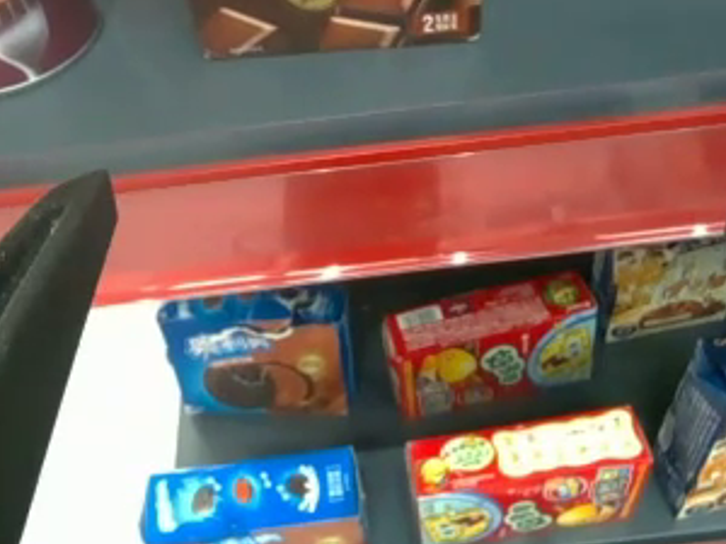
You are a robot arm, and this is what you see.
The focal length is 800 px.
Query: How much length does the red wafer box @ (521, 479) have, in cm? Use a full sentence.
Result: The actual length of the red wafer box @ (521, 479) is close to 14.2 cm.
Query: please estimate depth for the red wafer box @ (521, 479)
Answer in cm. Use a full sentence.
Result: The depth at the red wafer box @ (521, 479) is 46.2 cm.
